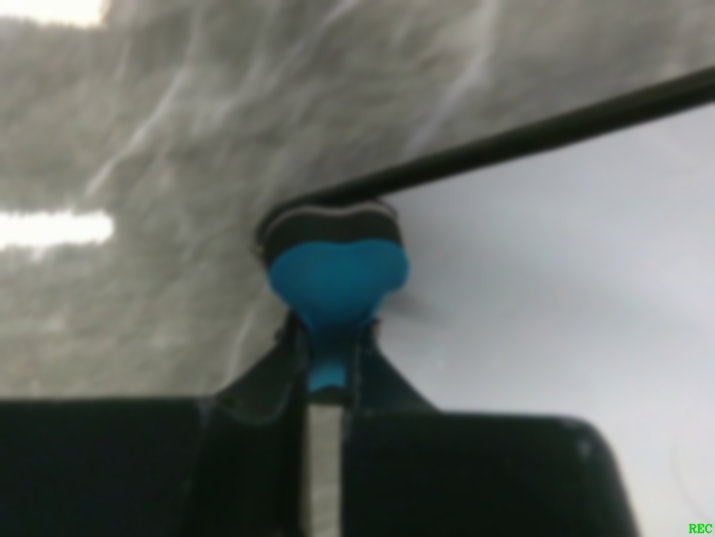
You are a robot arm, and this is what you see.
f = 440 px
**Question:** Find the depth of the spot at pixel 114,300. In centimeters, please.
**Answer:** 16.3 cm

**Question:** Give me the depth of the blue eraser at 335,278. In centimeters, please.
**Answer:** 11.5 cm

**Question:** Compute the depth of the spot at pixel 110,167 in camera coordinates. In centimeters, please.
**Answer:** 14.2 cm

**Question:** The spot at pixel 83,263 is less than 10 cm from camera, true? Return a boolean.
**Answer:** false

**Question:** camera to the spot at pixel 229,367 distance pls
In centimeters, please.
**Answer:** 19.4 cm

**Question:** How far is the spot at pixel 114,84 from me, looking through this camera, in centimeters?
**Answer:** 13.3 cm

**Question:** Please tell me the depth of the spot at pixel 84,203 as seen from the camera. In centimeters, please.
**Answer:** 14.4 cm

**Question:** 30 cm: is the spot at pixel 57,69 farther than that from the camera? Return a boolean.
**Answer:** false

